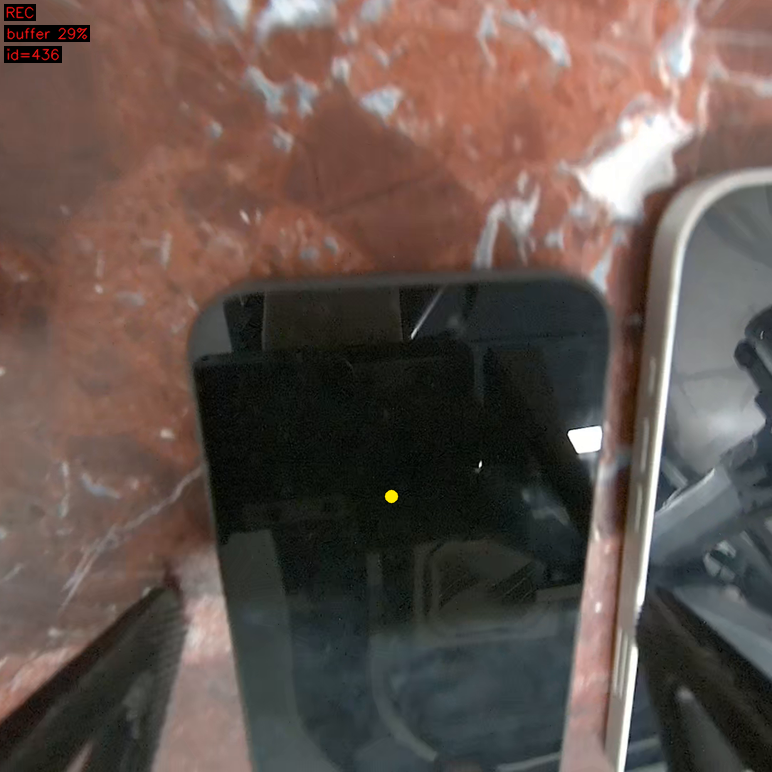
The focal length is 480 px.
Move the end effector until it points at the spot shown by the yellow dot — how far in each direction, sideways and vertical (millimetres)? left: 3 mm, then up: 23 mm
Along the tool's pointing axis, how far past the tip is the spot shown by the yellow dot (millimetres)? 6 mm
